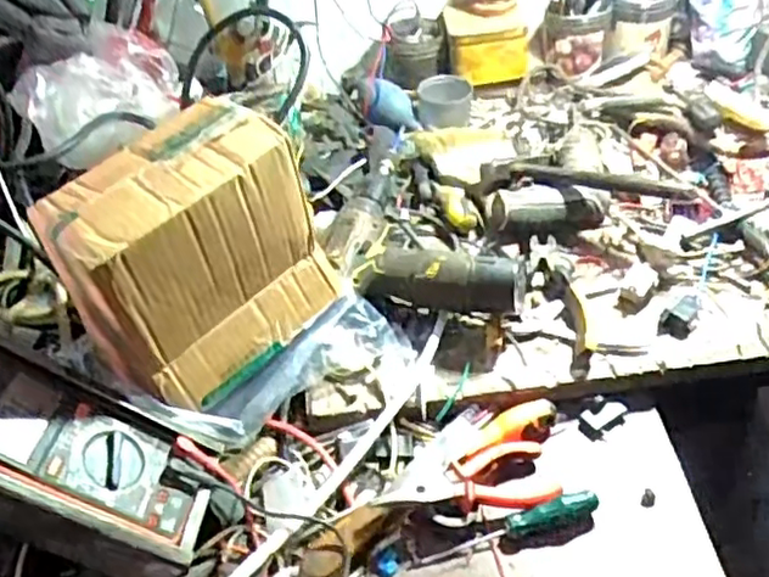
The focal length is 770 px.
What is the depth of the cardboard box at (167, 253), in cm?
57.3
